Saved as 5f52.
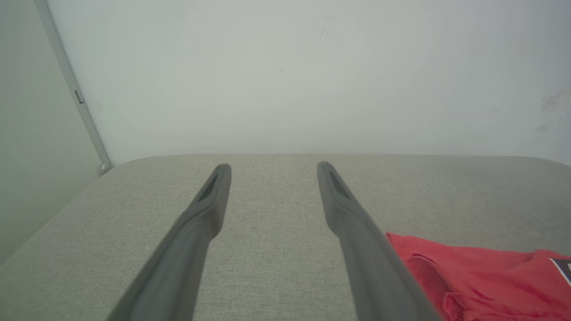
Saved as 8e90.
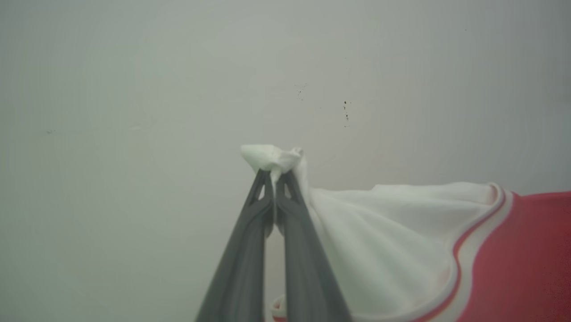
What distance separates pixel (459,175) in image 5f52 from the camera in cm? It's about 41.9 cm away.
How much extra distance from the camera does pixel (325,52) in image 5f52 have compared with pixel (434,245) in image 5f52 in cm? That's about 29.0 cm.
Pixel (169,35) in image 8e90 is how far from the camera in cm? Roughly 39.2 cm.
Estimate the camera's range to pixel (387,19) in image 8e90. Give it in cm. Close to 44.8 cm.
